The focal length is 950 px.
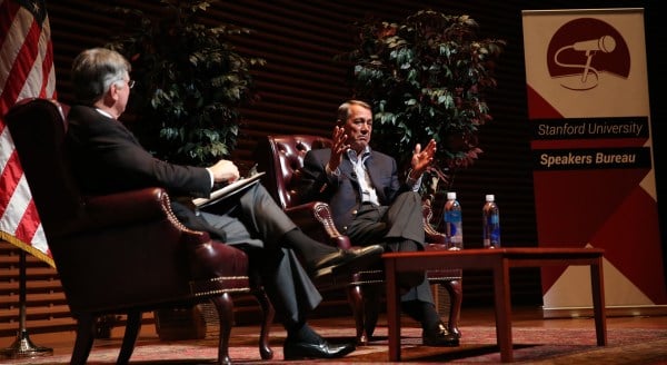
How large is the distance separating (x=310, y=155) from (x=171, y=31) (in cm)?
137

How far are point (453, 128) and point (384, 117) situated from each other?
50cm

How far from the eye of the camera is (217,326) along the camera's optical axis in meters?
5.94

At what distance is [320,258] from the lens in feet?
11.6

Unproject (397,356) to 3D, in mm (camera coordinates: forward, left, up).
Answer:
(3535, -237, -646)

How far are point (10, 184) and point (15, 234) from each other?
0.26 m

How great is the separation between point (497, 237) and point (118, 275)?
1547mm

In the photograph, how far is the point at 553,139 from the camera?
6418 mm

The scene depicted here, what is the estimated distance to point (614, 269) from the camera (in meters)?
6.43

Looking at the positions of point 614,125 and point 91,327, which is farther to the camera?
point 614,125

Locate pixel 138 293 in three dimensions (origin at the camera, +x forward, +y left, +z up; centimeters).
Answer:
(339, 69, -39)

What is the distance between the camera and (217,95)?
5688mm

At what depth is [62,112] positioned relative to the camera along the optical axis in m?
3.47

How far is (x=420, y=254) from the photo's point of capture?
3477mm

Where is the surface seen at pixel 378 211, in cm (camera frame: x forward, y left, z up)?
(463, -22, -14)

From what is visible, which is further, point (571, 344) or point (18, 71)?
point (18, 71)

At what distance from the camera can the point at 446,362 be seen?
3.46 metres

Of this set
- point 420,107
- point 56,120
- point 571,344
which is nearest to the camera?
point 56,120

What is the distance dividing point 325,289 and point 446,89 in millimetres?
2262

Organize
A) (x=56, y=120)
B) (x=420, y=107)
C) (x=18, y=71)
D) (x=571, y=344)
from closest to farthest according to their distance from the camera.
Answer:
(x=56, y=120) → (x=571, y=344) → (x=18, y=71) → (x=420, y=107)

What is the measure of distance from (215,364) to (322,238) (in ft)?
2.97

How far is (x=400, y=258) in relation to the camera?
3.54m

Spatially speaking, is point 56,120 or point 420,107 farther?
point 420,107
